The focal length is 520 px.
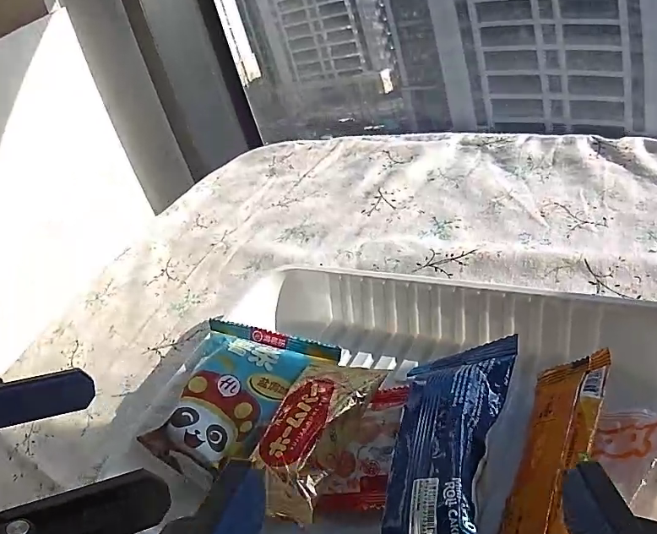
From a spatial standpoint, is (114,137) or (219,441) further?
(114,137)

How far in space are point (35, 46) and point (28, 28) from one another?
0.086 feet

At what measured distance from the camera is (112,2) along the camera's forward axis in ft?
1.94

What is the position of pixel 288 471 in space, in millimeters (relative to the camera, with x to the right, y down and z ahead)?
(-19, 85, 208)

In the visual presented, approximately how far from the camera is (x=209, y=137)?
0.69 m

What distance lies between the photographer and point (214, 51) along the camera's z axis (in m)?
0.67

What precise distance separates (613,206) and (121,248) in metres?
0.58

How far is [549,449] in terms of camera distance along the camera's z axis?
186 mm

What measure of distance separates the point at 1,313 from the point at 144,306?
9.42 inches

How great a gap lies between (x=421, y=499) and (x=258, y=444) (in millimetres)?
84

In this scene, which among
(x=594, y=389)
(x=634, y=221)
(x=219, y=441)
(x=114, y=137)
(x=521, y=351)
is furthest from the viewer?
(x=114, y=137)

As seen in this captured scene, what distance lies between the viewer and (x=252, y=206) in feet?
1.74

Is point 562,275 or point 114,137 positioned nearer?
point 562,275

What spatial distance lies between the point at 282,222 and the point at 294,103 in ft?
0.89

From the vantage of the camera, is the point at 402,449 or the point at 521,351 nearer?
the point at 402,449

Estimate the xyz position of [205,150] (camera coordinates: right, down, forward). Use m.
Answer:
(-0.170, -0.160, 0.693)

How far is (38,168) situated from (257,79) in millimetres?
310

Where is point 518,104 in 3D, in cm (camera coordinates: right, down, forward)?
(19.7, -18.0, 51.8)

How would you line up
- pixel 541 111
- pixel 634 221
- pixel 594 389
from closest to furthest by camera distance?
pixel 594 389
pixel 634 221
pixel 541 111

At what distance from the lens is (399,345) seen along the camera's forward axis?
0.30 metres

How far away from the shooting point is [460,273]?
1.105 ft

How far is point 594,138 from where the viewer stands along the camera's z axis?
431 millimetres

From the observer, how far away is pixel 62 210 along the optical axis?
0.59m
